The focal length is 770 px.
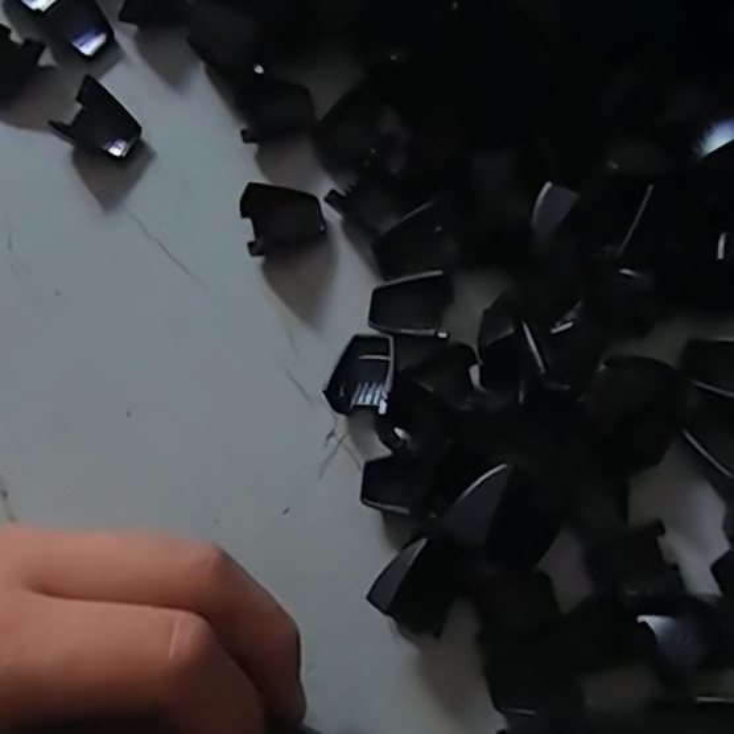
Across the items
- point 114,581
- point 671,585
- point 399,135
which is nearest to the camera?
point 114,581

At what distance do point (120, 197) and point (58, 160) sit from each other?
0.073 ft

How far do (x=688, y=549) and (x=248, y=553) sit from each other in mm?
118

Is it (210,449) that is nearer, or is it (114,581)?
(114,581)

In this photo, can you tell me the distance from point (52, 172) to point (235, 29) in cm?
7.0

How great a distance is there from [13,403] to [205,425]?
0.055 metres

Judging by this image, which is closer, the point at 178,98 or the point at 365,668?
the point at 365,668

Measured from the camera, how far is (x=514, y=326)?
0.214 metres

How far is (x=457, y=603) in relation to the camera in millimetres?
201

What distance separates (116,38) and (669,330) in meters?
0.189

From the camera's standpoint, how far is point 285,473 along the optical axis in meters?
0.212

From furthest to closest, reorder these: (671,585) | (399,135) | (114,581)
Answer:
(399,135)
(671,585)
(114,581)

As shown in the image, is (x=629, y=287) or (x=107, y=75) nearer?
(x=629, y=287)

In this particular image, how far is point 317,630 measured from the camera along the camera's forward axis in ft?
0.662

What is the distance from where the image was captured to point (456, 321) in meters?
0.221

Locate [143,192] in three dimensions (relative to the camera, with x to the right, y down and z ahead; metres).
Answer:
(-0.067, -0.053, 0.231)

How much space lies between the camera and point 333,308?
22.0 cm

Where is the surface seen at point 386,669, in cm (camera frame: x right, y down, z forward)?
(0.5, 7.9, 19.9)

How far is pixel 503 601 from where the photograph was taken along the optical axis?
20.1cm

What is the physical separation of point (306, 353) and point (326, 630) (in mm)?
76

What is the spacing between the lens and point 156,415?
0.706ft

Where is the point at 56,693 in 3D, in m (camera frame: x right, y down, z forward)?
(-0.057, 0.060, 0.139)

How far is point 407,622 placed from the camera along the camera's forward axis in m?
0.200
